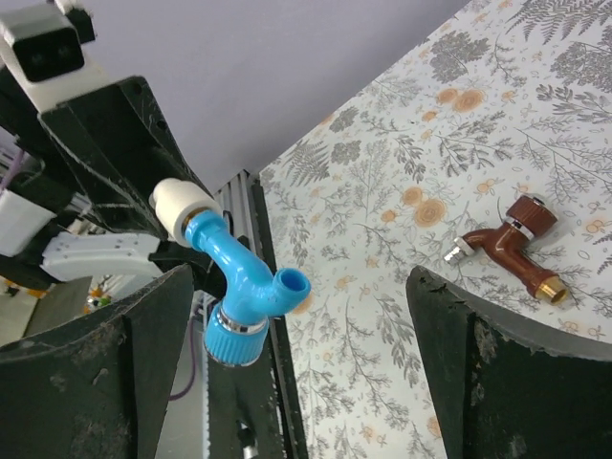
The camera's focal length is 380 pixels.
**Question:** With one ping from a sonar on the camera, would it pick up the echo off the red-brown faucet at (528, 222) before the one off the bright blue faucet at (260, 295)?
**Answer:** no

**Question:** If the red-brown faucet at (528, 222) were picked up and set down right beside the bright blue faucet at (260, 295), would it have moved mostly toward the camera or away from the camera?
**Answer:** toward the camera

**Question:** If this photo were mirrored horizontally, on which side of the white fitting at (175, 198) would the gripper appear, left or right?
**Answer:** left

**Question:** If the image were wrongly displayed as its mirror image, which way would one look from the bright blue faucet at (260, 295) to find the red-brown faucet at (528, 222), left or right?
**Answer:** left

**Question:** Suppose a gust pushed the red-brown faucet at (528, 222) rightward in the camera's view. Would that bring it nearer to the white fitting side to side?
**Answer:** no

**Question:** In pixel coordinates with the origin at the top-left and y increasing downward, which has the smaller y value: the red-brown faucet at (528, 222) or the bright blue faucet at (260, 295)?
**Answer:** the red-brown faucet

